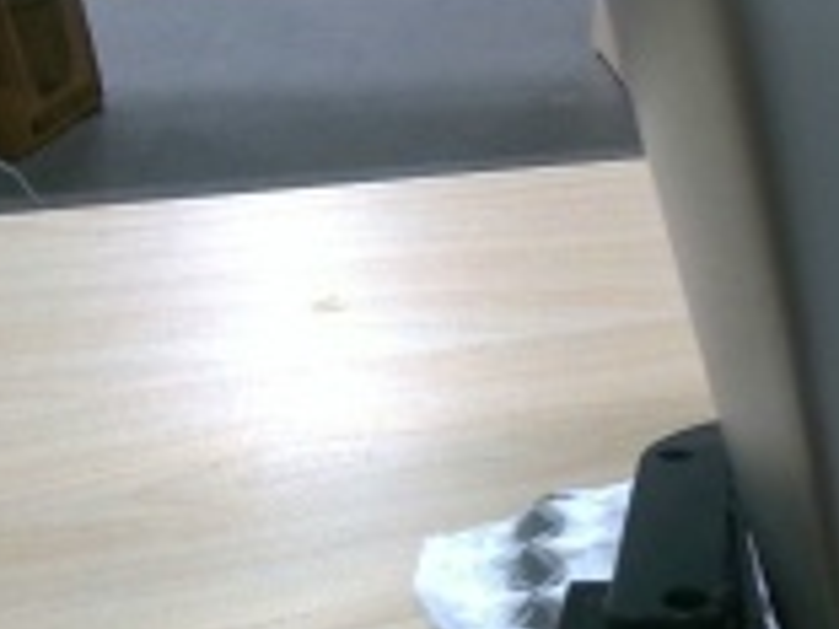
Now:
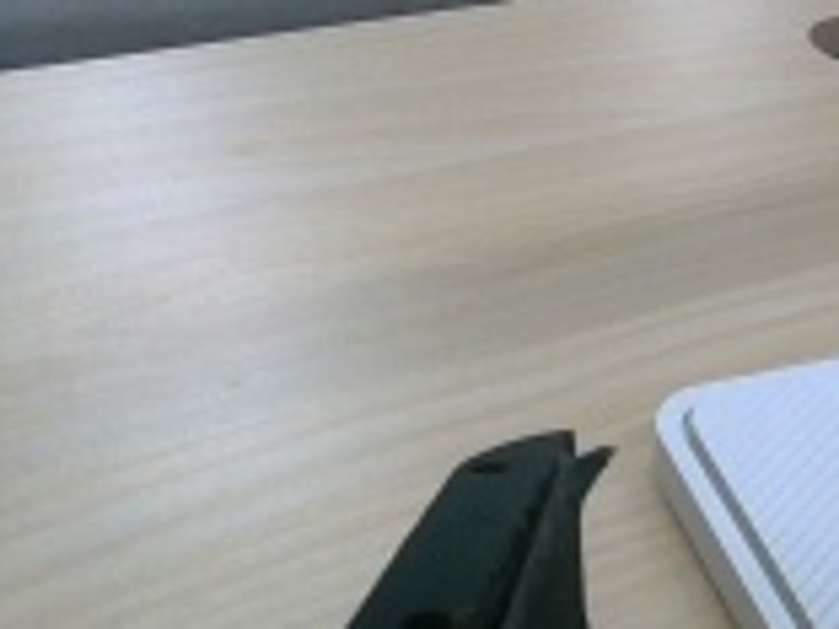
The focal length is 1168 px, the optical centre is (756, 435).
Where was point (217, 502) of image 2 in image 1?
out of view
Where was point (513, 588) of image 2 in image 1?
on the gripper
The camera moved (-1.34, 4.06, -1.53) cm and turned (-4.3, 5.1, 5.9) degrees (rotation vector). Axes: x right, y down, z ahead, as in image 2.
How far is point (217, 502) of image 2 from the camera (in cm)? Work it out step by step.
Match in image 1: out of view, so can't triangulate
Depth ≈ 27.4 cm
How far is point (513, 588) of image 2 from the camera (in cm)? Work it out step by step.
Match in image 1: it moves with the camera, so can't triangulate
Depth ≈ 7.8 cm
